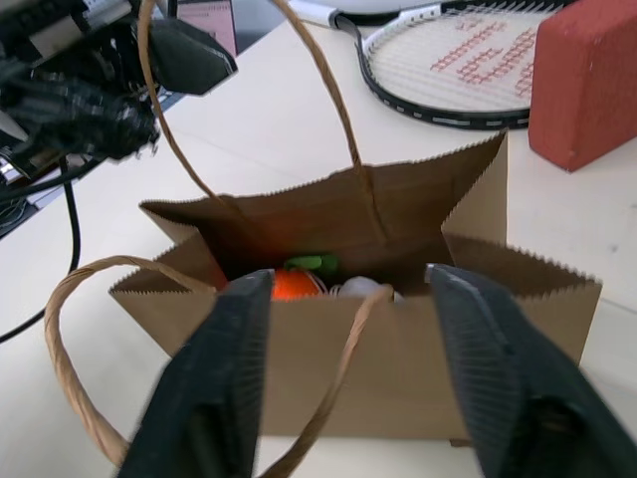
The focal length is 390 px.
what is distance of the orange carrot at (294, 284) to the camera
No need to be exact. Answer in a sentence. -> Looking through the camera, the orange carrot at (294, 284) is about 0.27 metres away.
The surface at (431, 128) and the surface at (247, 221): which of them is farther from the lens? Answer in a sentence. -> Out of the surface at (431, 128) and the surface at (247, 221), the one further from the camera is the surface at (431, 128).
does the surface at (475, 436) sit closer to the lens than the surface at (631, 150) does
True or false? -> true
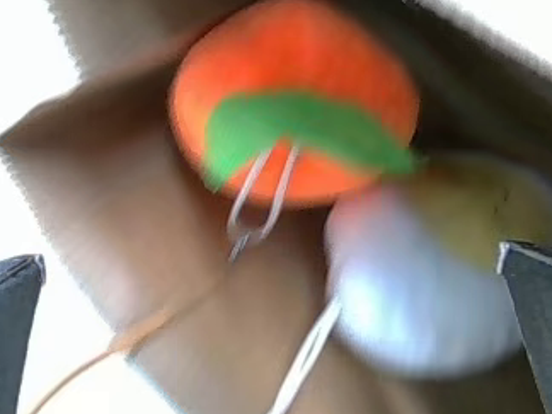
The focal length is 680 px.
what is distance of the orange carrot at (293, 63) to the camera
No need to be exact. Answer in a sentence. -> Looking through the camera, the orange carrot at (293, 63) is about 0.18 metres away.
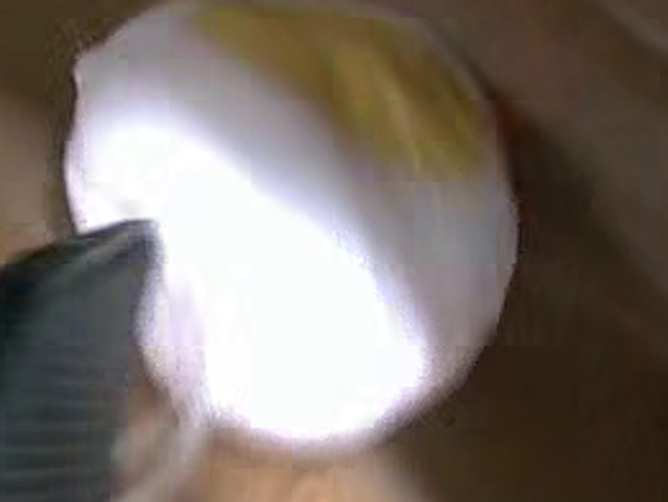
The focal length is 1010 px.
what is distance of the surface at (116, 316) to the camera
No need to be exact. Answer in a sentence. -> Looking through the camera, the surface at (116, 316) is about 0.10 metres away.
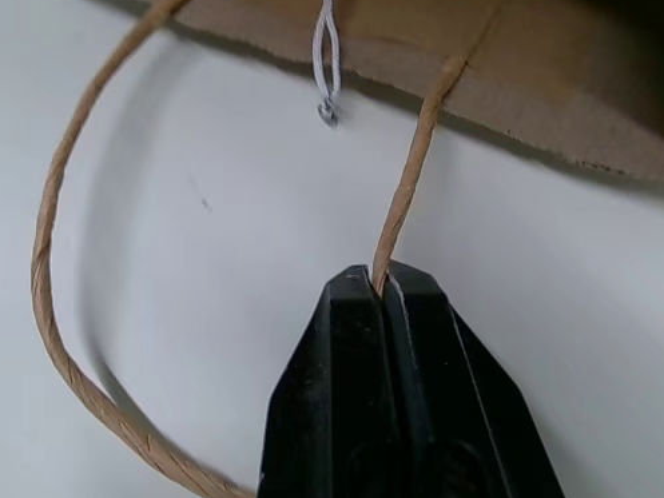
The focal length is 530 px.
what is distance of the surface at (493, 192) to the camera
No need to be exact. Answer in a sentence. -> Looking through the camera, the surface at (493, 192) is about 0.11 metres away.
